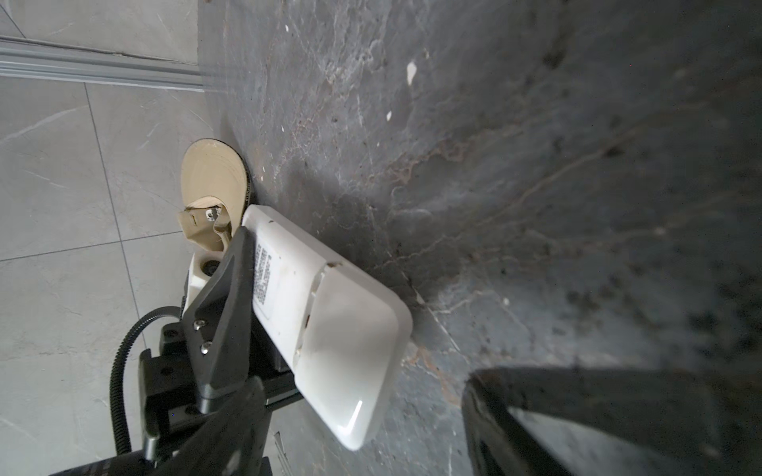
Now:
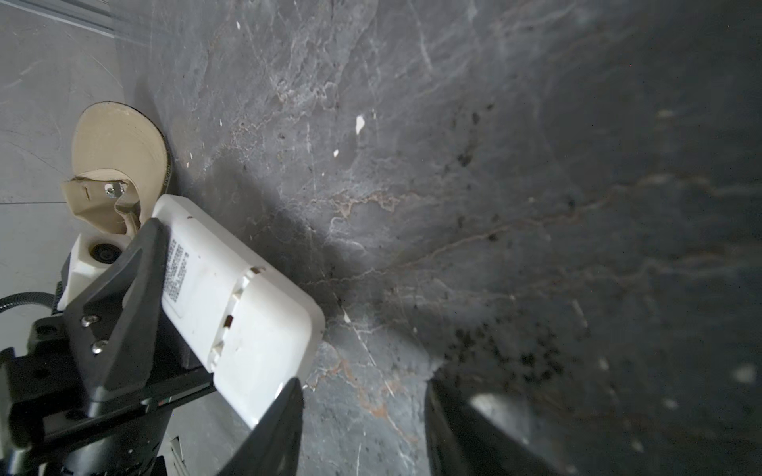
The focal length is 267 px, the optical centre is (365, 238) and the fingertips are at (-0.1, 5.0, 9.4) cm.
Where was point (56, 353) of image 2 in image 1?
[177, 354]
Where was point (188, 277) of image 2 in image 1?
[272, 279]
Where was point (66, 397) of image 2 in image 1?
[184, 393]
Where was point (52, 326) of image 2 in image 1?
[175, 330]
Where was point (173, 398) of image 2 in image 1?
[270, 400]
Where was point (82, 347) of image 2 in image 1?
[194, 348]
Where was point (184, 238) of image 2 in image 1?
[267, 242]
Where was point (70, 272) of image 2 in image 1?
[188, 286]
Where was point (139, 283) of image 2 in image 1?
[233, 288]
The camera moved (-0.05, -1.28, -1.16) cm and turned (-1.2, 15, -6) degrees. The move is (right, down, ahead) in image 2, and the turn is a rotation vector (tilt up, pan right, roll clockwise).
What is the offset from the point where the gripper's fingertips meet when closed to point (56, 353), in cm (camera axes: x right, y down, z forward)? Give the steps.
In image 1: (177, 354)
Lens distortion: small, but non-square pixels can throw off triangulation
Depth: about 14.0 cm
Right of the camera: about -16.3 cm
Down from the camera: about 5.7 cm
Offset = (right, down, depth) - fingertips = (-16.3, 5.7, 14.0) - (-0.1, 5.0, 9.4) = (-16.2, 0.7, 4.6) cm
Is that point where the fingertips would close? no
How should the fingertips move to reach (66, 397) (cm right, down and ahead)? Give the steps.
In image 1: (184, 393)
Lens distortion: small, but non-square pixels can throw off triangulation
Depth: about 13.1 cm
Right of the camera: about -14.7 cm
Down from the camera: about 7.3 cm
Offset = (right, down, depth) - fingertips = (-14.7, 7.3, 13.1) - (-0.1, 5.0, 9.4) = (-14.6, 2.3, 3.7) cm
Is that point where the fingertips would close? no
